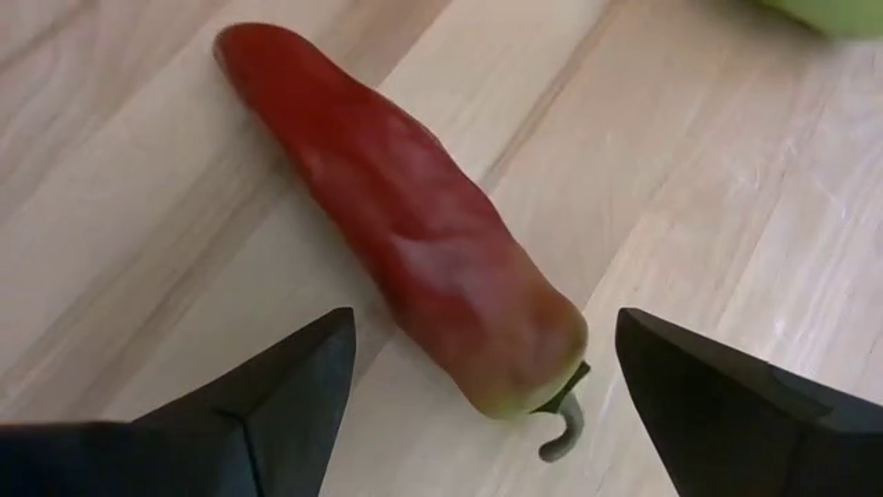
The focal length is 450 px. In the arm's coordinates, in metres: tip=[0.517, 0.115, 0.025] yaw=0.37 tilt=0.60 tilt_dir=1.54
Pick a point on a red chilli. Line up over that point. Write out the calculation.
Red chilli: pixel (413, 236)
Where the gripper would land: (489, 327)
Gap right in the image ≈ -0.020 m
Gap up in the image ≈ 0.020 m
Image right, in the arm's axes = (cos(yaw), sin(yaw)) = (cos(0.37), sin(0.37)) = (0.932, 0.362)
Image up, in the arm's axes = (-sin(yaw), cos(yaw)) = (-0.362, 0.932)
Move = gap right × image right + gap up × image up = -0.020 × (0.932, 0.362) + 0.020 × (-0.362, 0.932) = (-0.026, 0.011) m
Target = tip + move = (0.517, 0.115) + (-0.026, 0.011) = (0.491, 0.126) m
Distance to move = √((-0.026)² + 0.011²) = 0.028 m
Lined up already (within 0.02 m)? 0.028 ≥ 0.02, so no
